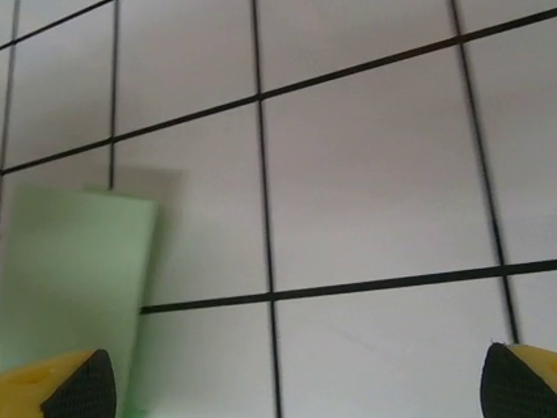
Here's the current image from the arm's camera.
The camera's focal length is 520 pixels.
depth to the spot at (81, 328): 286 mm
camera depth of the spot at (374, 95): 234 mm
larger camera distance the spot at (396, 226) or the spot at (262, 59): The spot at (262, 59)
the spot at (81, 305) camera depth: 290 mm
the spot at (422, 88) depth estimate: 223 mm
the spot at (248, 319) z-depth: 242 mm
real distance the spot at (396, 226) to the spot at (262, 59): 113 mm
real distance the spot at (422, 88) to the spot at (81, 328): 216 mm
